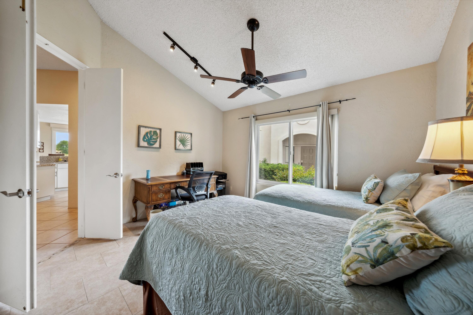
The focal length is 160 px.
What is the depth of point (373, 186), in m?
1.937
